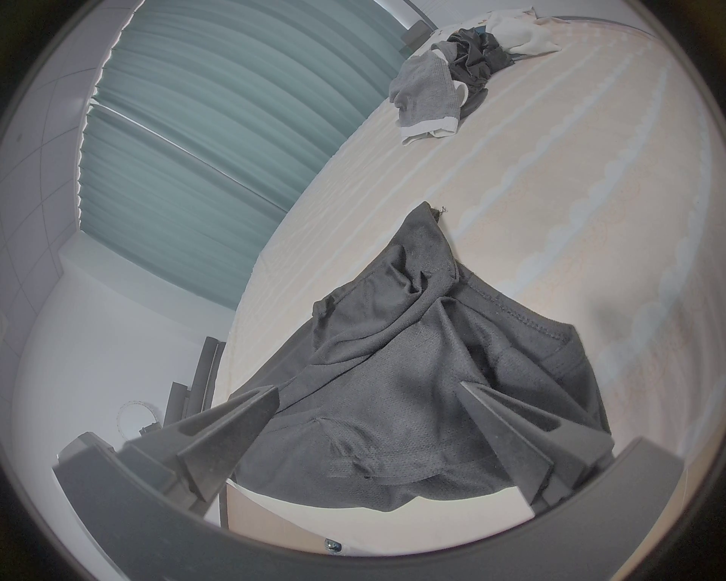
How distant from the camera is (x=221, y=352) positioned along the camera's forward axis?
195.9 centimetres

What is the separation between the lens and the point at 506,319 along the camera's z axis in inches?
4.13

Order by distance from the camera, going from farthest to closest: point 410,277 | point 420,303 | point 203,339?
1. point 203,339
2. point 410,277
3. point 420,303

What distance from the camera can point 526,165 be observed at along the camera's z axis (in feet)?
0.417

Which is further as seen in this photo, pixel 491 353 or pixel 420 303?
pixel 420 303

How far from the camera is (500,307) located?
111 millimetres

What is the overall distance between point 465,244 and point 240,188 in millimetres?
1818

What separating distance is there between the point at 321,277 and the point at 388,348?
22.1 centimetres

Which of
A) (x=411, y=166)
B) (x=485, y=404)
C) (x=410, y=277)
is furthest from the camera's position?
(x=411, y=166)

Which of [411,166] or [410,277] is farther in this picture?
[411,166]

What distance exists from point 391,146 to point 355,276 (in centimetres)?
33.7

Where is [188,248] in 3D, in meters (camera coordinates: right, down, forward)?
(-1.815, -0.445, 1.601)

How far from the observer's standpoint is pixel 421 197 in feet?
0.734

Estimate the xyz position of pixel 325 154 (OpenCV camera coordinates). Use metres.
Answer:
(-0.282, -1.044, 1.301)

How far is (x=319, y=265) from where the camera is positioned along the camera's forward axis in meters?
0.368

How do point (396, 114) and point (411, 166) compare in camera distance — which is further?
point (396, 114)

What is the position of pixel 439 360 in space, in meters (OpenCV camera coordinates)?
(0.048, 0.043, 0.114)

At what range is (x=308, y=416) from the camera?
191 millimetres

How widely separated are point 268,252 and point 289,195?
718 millimetres

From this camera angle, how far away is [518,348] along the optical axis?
91 millimetres

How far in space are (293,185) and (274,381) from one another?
5.205 ft

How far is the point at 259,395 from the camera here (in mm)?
77

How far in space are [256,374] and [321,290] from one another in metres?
0.234
